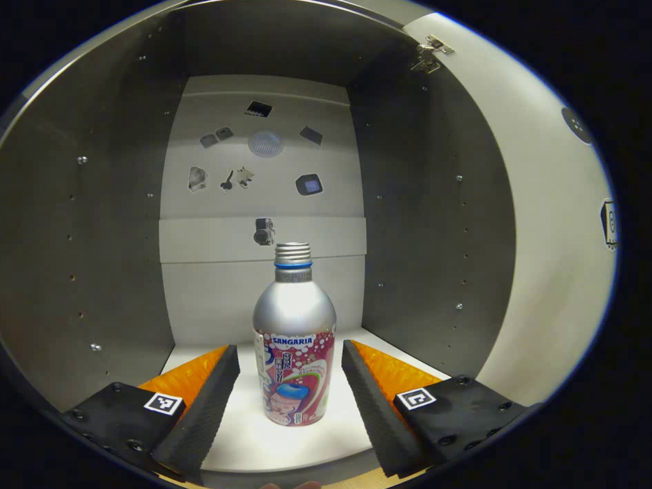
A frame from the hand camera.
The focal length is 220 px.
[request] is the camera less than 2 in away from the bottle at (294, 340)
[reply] No
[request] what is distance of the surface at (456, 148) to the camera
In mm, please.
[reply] 208 mm
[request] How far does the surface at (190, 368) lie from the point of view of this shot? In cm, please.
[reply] 9.1 cm
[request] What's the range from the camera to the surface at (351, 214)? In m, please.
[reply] 0.415 m
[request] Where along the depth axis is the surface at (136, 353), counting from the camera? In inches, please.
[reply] 5.9 in
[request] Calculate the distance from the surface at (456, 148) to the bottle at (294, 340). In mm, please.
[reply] 278 mm
